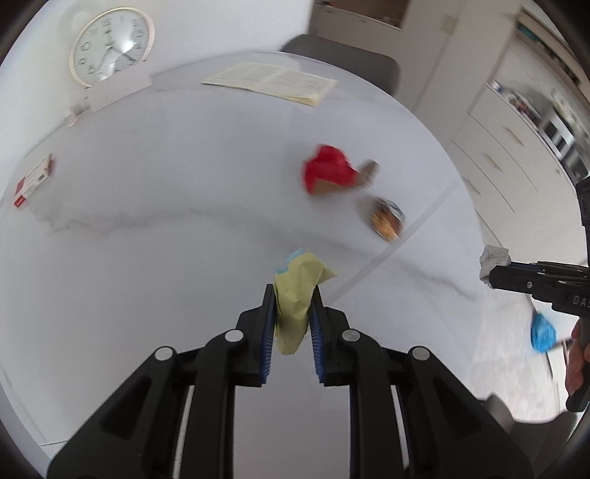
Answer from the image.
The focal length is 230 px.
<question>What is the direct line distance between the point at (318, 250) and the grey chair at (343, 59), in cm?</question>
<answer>About 79.3 centimeters.</answer>
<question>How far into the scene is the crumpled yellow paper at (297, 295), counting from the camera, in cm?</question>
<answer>About 9.8 centimeters.</answer>
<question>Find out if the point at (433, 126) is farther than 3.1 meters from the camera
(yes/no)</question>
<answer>No.</answer>
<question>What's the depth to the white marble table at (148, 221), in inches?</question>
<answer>About 9.7 inches.</answer>
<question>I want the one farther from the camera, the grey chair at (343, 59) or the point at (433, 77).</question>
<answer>The point at (433, 77).</answer>
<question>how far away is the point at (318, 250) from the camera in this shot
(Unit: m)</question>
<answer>About 0.260 meters.</answer>
